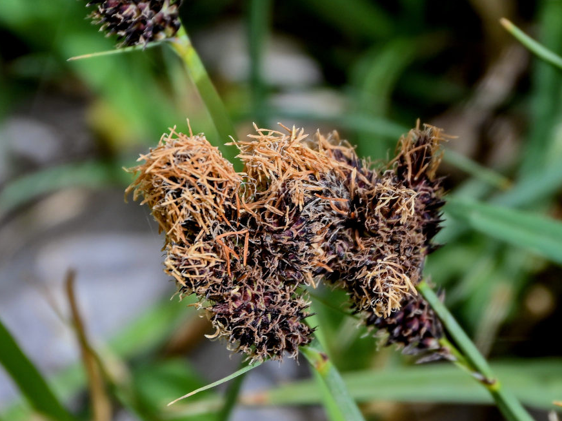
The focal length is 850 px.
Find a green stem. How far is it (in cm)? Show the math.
Pixel: (206, 91)
Edges: (179, 28), (239, 164)
Size in pixels = √((239 − 179)² + (164 − 28)²) = 149 px
Physical size ≈ 1.9 cm
Depth = focal length × physical size / size in pixels = 850 × 1.9 / 149 = 10.8 cm
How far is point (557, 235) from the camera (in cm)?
13.7
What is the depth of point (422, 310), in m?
0.102
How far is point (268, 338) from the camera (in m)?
0.091
